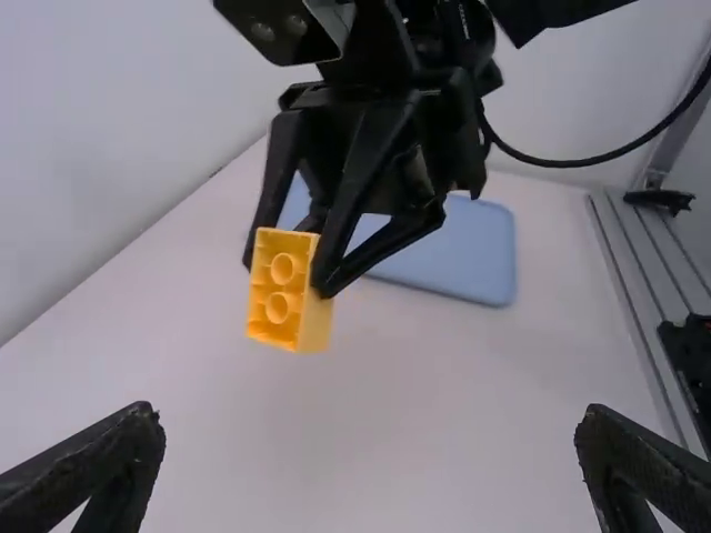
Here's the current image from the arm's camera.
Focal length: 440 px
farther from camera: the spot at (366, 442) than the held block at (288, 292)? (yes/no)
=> Yes.
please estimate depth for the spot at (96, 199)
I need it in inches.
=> 21.6 in or so.
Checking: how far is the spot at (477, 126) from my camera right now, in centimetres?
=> It's about 19.2 cm away.
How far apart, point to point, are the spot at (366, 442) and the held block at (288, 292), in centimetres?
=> Approximately 26.6 cm.
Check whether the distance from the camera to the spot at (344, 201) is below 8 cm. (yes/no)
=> No.
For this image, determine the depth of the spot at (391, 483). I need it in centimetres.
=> 36.7 cm, roughly.
